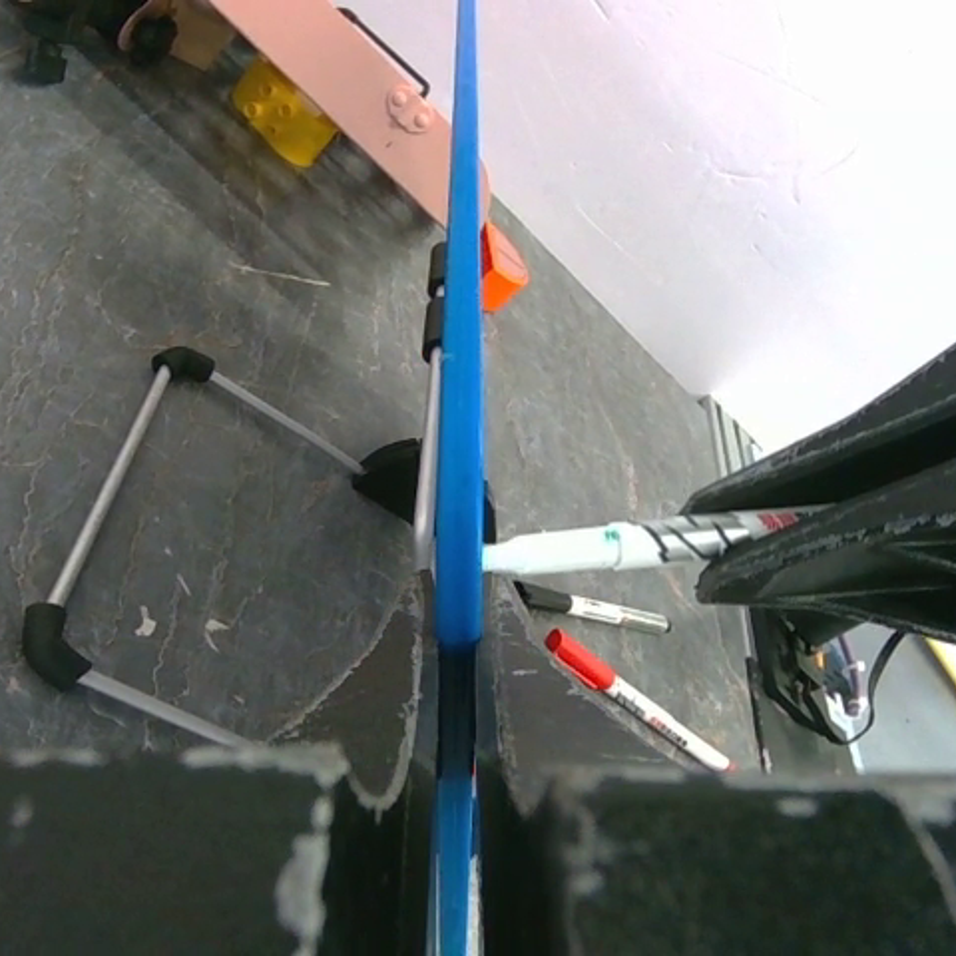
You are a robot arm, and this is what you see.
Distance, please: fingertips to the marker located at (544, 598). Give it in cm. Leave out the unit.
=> 28.7
